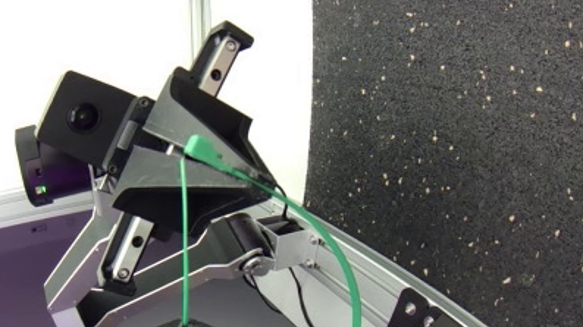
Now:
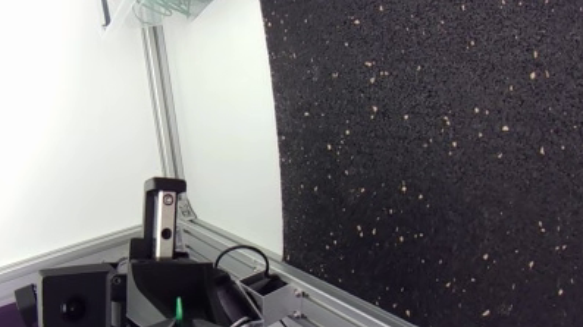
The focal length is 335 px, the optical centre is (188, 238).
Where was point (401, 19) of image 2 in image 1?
out of view
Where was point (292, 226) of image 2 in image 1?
[317, 171]
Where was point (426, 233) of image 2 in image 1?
[453, 187]
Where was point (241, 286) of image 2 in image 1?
[257, 224]
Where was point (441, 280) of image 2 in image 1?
[464, 239]
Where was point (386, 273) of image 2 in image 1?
[408, 226]
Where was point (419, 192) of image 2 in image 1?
[449, 143]
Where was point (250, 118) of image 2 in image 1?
[287, 61]
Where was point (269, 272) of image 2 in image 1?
[287, 215]
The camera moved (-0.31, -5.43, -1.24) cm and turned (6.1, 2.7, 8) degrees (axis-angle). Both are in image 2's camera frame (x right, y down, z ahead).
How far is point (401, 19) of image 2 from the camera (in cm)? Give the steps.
Same point in image 1: out of view, so can't triangulate
Depth ~ 22.4 cm
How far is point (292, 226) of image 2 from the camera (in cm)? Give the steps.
Same point in image 1: (317, 171)
Lens distortion: too large to triangulate
Depth ~ 48.3 cm
